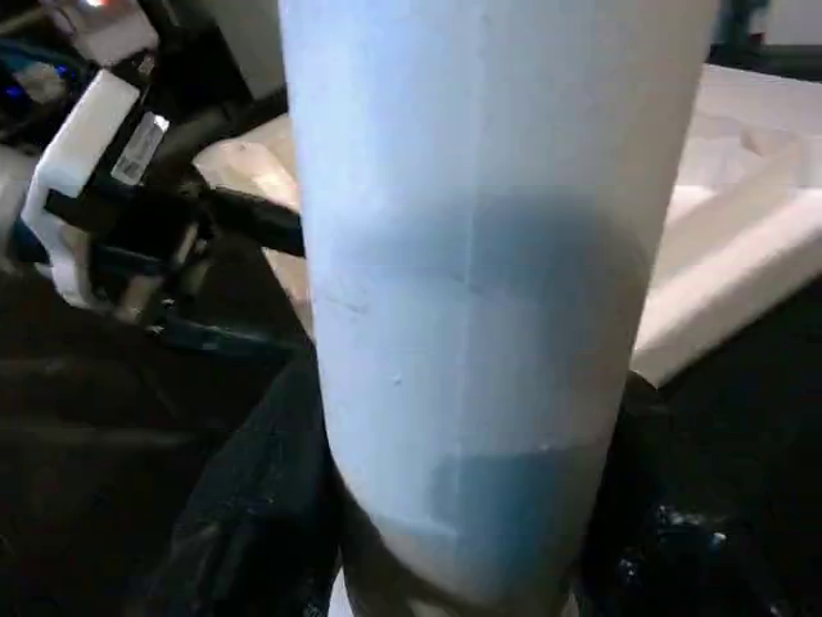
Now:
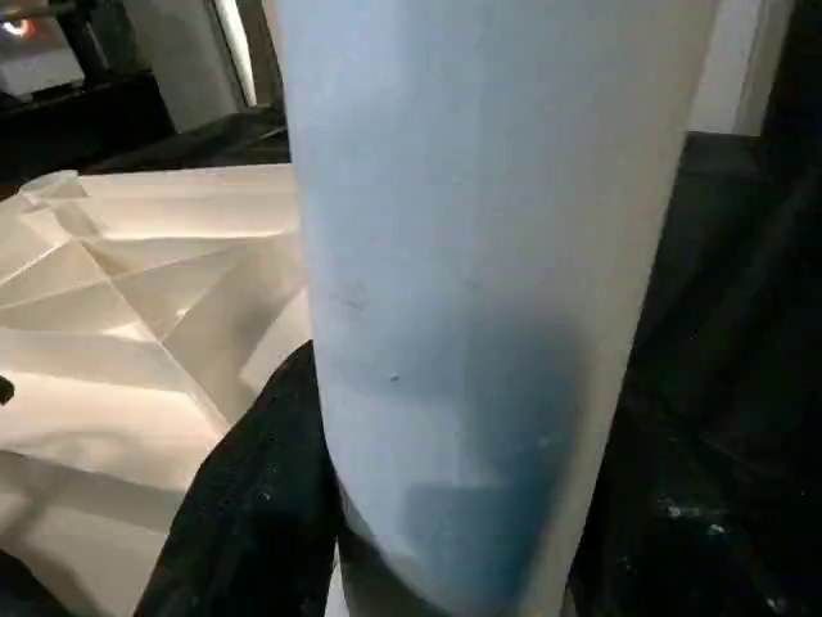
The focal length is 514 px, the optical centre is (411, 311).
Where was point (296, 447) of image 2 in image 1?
on the gripper
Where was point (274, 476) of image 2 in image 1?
on the gripper
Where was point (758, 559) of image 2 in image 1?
on the gripper
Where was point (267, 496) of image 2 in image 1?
on the gripper
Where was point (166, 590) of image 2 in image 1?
on the gripper
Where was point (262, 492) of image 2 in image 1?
on the gripper
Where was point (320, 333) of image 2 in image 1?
on the gripper
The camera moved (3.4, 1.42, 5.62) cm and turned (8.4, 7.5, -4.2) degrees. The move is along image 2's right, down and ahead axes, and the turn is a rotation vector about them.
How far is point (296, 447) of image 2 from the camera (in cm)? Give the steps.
Same point in image 1: it moves with the camera, so can't triangulate
Estimated depth ≈ 7.0 cm
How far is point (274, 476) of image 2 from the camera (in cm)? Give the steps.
Same point in image 1: it moves with the camera, so can't triangulate
Estimated depth ≈ 6.5 cm
